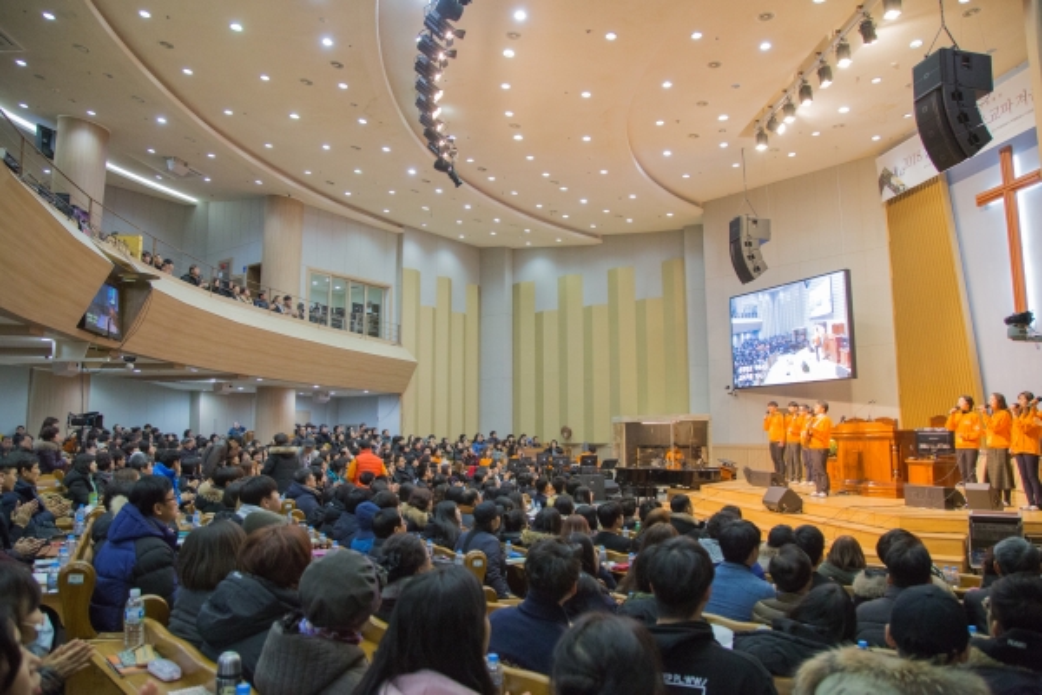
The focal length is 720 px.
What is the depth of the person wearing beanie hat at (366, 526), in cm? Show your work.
Edges: (369, 500), (360, 552)
Actual size ≈ 36.6 cm
Apparent size = sqrt((369 - 360)^2 + (552 - 500)^2) = 53 px
Distance from the camera = focal length * actual size / apparent size = 720 * 36.6 / 53 = 497.2 cm
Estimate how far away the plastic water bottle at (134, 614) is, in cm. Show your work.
Edges: (134, 588), (134, 648)
Actual size ≈ 24.2 cm
Apparent size = 648 - 588 = 60 px
Distance from the camera = focal length * actual size / apparent size = 720 * 24.2 / 60 = 290.4 cm
